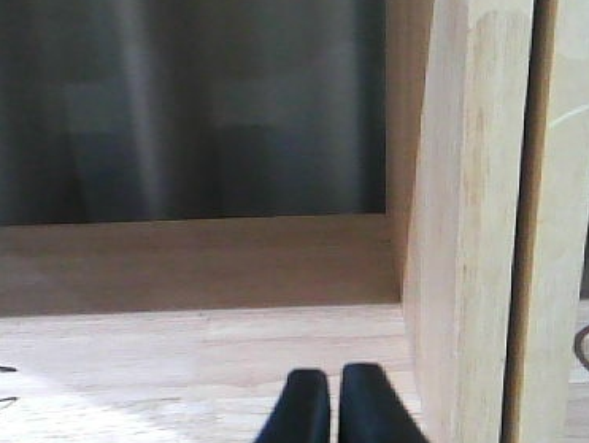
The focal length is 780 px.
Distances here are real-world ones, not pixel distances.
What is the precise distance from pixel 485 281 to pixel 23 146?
0.472 metres

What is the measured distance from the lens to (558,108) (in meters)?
0.226

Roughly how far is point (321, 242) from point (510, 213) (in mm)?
298

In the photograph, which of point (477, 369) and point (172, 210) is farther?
point (172, 210)

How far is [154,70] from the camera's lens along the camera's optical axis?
60.2 centimetres

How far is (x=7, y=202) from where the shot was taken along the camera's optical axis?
632mm

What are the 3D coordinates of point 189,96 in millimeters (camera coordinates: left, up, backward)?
(81, 97, -613)

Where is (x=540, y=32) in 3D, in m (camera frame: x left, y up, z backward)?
(-0.071, 0.054, -0.222)

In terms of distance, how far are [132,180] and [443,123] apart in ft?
1.355

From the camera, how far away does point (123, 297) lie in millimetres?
476

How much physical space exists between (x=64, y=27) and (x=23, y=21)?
0.029m

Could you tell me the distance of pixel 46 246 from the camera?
547mm

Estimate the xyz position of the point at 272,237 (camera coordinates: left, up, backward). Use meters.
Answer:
(0.015, -0.011, -0.542)

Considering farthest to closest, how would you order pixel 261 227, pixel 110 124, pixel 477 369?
1. pixel 110 124
2. pixel 261 227
3. pixel 477 369

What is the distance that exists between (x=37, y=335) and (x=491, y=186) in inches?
11.81

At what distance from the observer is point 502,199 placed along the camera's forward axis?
236 mm

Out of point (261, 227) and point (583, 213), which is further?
point (261, 227)

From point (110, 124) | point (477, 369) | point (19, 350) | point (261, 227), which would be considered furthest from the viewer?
point (110, 124)

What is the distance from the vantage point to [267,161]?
0.636 m

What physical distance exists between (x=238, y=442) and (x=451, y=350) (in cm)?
13.0

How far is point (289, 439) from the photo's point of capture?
0.092 meters

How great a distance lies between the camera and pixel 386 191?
0.577 metres
